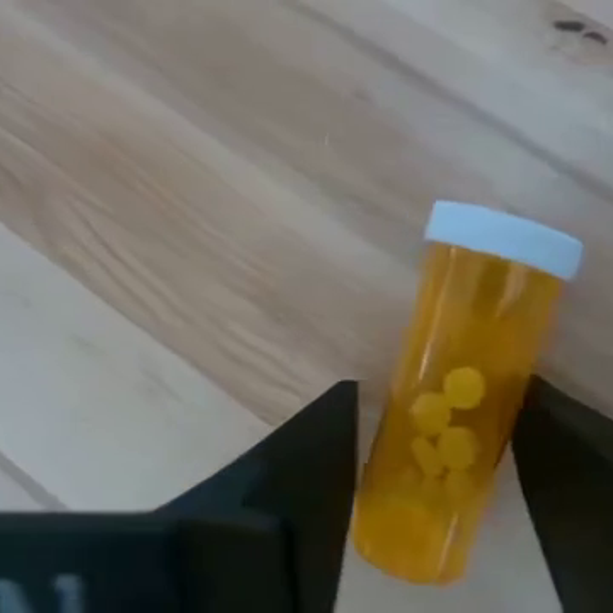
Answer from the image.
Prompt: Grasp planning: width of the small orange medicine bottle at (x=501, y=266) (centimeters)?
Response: 2.1 centimeters

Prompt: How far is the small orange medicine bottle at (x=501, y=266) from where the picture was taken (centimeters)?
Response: 8.4 centimeters

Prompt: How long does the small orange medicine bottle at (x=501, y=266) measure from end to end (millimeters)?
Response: 60 millimeters

